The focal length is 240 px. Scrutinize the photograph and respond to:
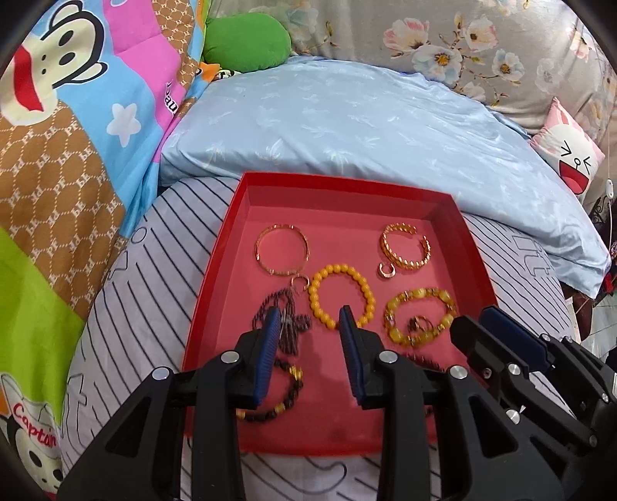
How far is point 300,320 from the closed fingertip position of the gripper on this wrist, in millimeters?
60

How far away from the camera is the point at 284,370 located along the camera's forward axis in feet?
0.537

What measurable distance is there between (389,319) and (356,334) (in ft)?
0.363

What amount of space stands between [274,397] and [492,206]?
379 millimetres

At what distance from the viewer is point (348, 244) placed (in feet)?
0.800

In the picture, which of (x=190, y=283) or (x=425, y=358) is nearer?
(x=425, y=358)

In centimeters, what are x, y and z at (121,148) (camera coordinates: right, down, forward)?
(-23.6, -12.9, 21.0)

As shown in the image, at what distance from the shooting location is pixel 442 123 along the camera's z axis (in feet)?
1.442

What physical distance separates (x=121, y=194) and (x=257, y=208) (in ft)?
0.600

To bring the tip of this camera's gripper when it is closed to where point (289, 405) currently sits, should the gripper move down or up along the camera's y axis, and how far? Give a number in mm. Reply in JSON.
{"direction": "down", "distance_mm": 78}

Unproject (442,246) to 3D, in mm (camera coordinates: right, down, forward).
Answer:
(158, -5, 247)

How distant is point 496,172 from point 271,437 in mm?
535

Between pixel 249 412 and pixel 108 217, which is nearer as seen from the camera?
pixel 249 412

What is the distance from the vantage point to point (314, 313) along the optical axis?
0.194m

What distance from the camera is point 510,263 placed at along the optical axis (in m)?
0.243

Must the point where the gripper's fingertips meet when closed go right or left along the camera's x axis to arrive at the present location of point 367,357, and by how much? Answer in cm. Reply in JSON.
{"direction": "right", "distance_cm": 2.2}

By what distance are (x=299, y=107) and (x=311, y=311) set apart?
14.53 inches

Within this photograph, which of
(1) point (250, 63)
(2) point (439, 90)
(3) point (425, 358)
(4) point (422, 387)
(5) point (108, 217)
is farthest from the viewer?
(2) point (439, 90)

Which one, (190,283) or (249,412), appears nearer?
(249,412)

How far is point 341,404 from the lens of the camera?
0.151m

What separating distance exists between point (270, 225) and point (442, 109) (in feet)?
2.191

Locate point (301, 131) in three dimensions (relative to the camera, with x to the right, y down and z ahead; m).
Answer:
(-0.010, -0.176, 0.319)

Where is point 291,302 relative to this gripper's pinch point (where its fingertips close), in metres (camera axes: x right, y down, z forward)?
(-0.013, 0.007, 0.056)

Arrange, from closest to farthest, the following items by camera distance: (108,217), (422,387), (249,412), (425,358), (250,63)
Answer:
(422,387)
(249,412)
(425,358)
(108,217)
(250,63)

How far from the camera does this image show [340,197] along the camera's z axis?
25.6 centimetres

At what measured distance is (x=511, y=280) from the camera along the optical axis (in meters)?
0.226

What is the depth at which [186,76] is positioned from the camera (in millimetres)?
337
